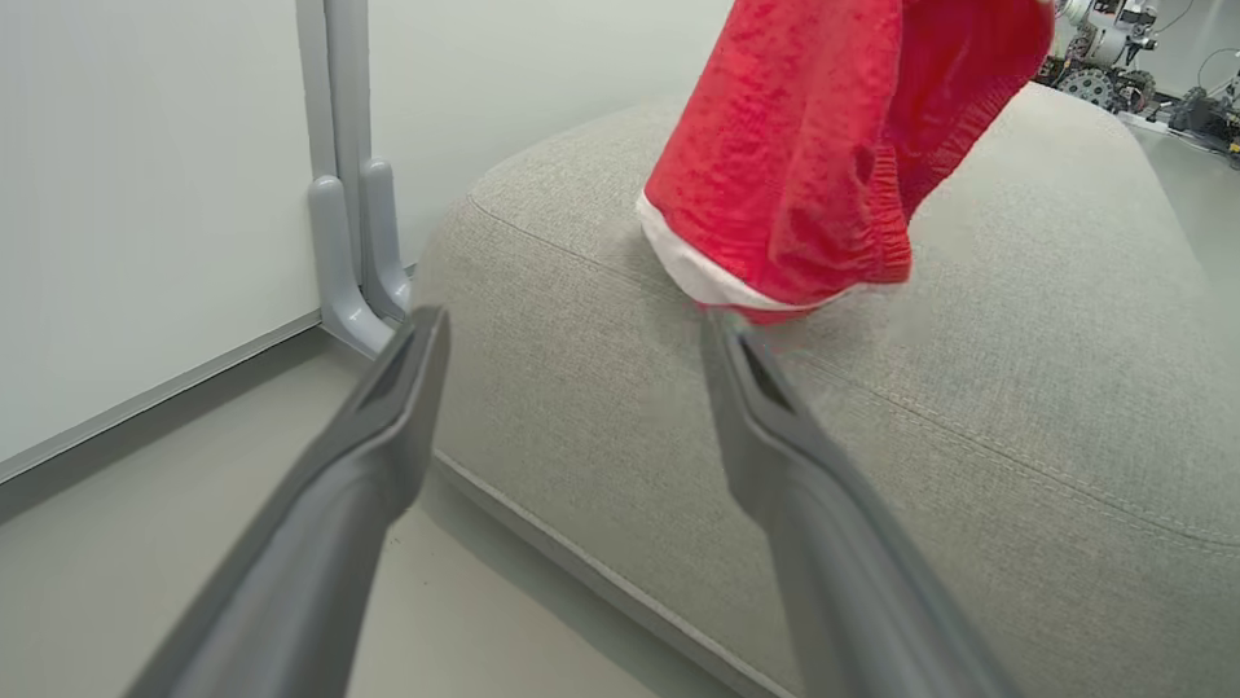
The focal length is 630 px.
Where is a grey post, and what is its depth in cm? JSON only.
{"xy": [339, 105], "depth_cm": 65.7}
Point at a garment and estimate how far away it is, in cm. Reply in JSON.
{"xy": [841, 95], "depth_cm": 26.5}
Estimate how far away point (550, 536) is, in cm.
47.9
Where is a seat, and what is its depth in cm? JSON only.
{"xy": [1024, 391], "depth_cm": 32.5}
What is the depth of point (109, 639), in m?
0.47
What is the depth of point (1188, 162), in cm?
249.0
